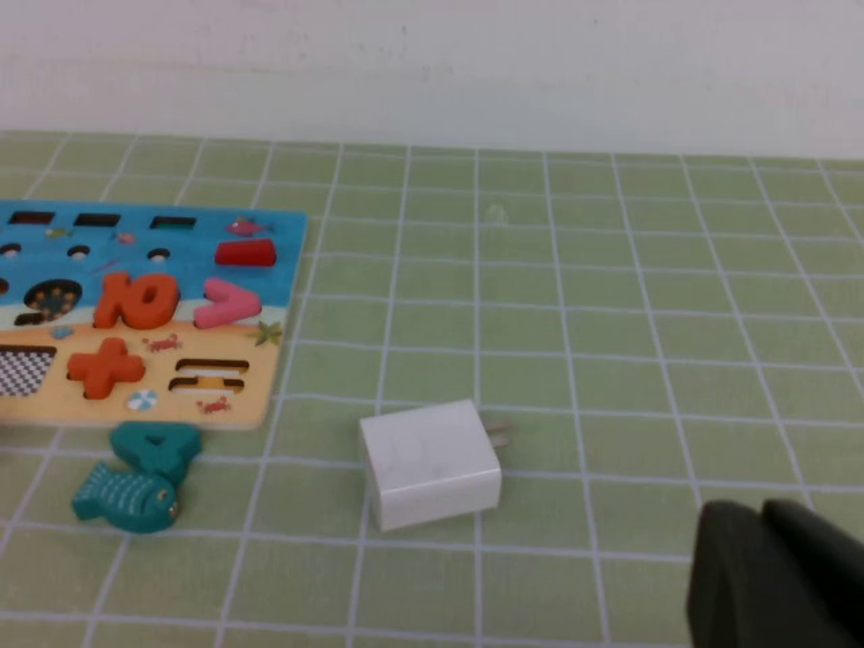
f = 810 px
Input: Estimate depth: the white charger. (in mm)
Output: 348
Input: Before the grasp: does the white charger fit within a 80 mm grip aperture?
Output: Yes.
